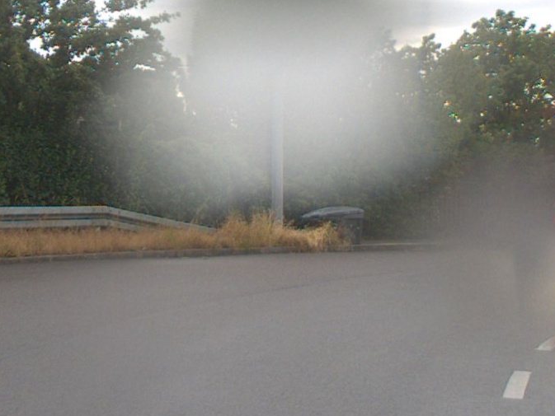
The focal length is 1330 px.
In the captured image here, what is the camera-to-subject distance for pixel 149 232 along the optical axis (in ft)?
71.7

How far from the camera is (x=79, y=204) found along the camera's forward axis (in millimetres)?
23621

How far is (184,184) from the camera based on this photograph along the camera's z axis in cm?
2721

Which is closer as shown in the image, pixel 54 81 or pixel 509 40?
pixel 54 81

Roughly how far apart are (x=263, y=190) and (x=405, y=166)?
13.3ft

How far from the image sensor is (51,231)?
20.1 metres

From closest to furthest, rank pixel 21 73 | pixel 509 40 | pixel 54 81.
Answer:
1. pixel 21 73
2. pixel 54 81
3. pixel 509 40

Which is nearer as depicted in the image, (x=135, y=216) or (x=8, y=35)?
(x=135, y=216)

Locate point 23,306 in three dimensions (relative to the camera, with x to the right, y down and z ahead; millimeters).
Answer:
(-2380, 883, 12395)

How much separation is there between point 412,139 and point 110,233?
10.9m

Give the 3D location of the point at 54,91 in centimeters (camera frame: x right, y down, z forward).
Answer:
(-401, -199, 2361)

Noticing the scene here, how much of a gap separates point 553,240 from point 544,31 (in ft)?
137

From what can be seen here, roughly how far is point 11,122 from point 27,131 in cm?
34

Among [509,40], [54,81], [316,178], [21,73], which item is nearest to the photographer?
[21,73]

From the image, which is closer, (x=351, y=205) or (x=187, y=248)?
(x=187, y=248)

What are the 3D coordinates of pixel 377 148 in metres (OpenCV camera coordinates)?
(2.23, -1.29, 30.42)

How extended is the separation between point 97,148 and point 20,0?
2918mm

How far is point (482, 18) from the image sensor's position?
5528cm

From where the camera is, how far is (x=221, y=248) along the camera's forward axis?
2273 cm

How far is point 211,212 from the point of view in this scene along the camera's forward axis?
90.8 ft

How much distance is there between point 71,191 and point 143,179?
368cm

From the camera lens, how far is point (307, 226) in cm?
2530

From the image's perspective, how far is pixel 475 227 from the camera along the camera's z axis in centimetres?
3164
